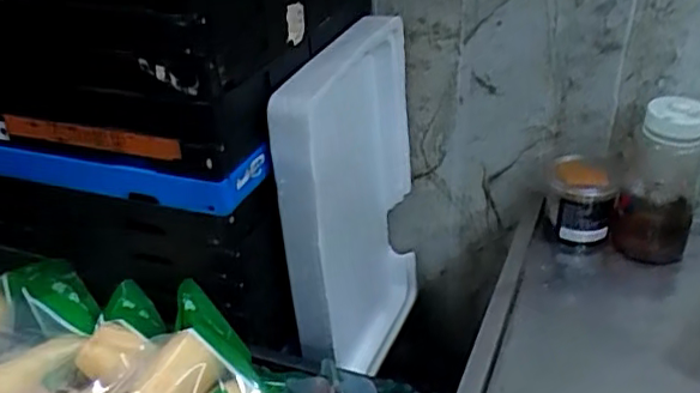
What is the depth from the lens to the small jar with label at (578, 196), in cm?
86.2
